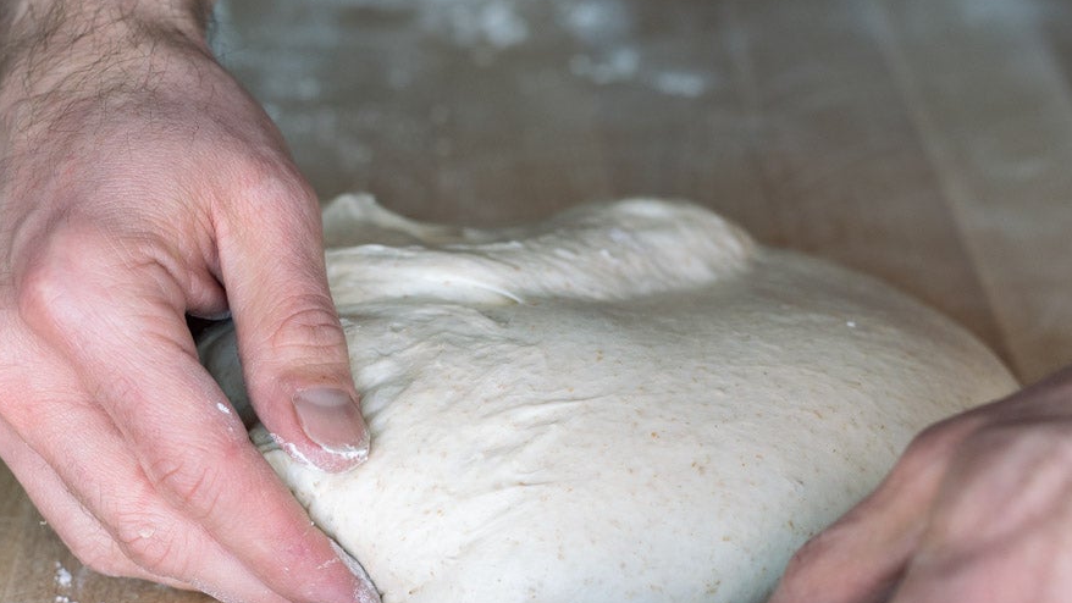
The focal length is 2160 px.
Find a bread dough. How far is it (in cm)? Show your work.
Location: (609, 424)
Edge pixels: (275, 465), (1001, 371)
Span in pixels = sqrt((1001 - 275)**2 + (465 - 371)**2) = 732 px
True span ~ 18.4 cm
Distance from the camera = focal length * true span / span in pixels = 2160 * 18.4 / 732 = 54.3 cm
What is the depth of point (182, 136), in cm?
53.4
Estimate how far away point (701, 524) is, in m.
0.527
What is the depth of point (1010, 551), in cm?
42.4
